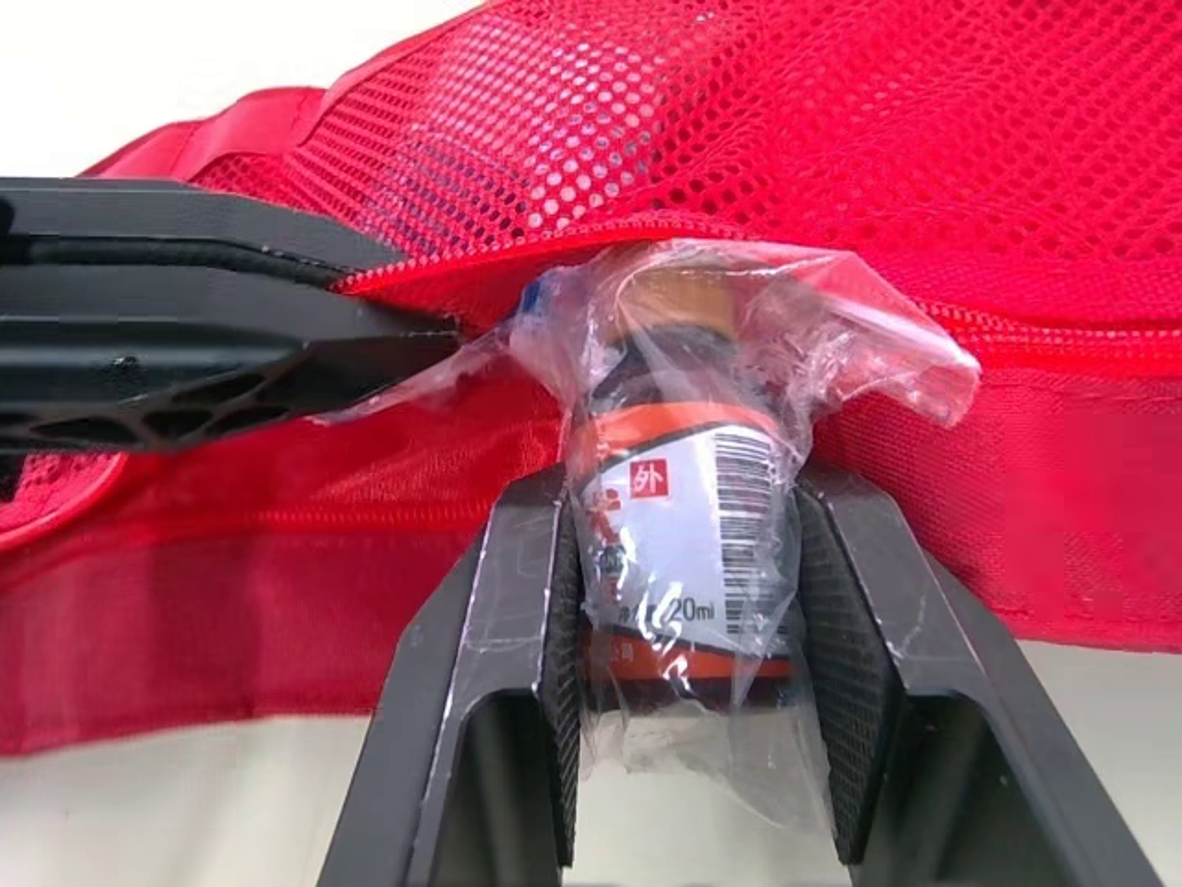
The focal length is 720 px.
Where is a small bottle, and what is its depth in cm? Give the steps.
Location: (691, 540)
Opposite edges: (579, 499), (779, 477)
Size in pixels = sqrt((779 - 579)**2 + (499 - 477)**2) = 201 px
Physical size ~ 2.1 cm
Depth = focal length * physical size / size in pixels = 720 * 2.1 / 201 = 7.5 cm
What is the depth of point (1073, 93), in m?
0.115
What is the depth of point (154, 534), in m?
0.155
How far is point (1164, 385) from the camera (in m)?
0.090
